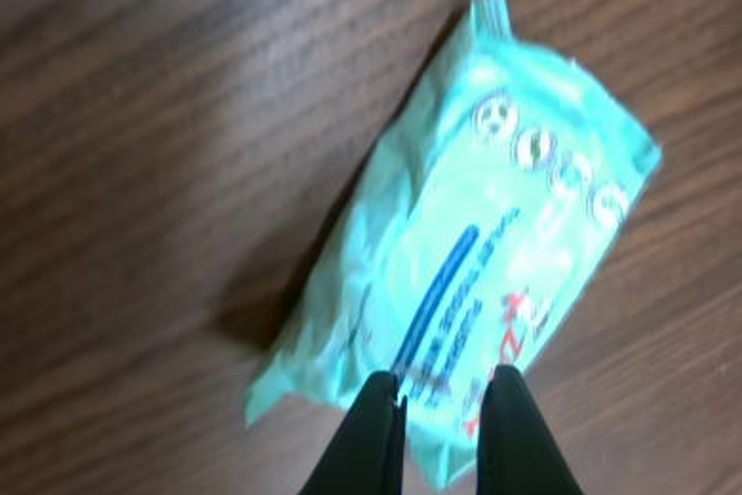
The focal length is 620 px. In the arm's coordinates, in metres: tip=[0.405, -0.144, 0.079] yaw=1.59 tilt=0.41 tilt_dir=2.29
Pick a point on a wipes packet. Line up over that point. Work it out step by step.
Wipes packet: at (514, 158)
Spot straight below the gripper: (320, 266)
Offset right in the picture ≈ 0.051 m
Offset up in the picture ≈ 0.028 m
Picture right, in the arm's axes = (cos(yaw), sin(yaw)) = (cos(1.59), sin(1.59)) = (-0.019, 1.000)
Picture up, in the arm's axes = (-sin(yaw), cos(yaw)) = (-1.000, -0.019)
Move = offset right · picture right + offset up · picture up = 0.051 · (-0.019, 1.000) + 0.028 · (-1.000, -0.019) = (-0.029, 0.050) m
Target = tip + move = (0.405, -0.144) + (-0.029, 0.050) = (0.376, -0.094) m
Distance to move = √((-0.029)² + 0.050²) = 0.058 m
Lined up before the move (within 0.02 m)? 0.058 ≥ 0.02, so no
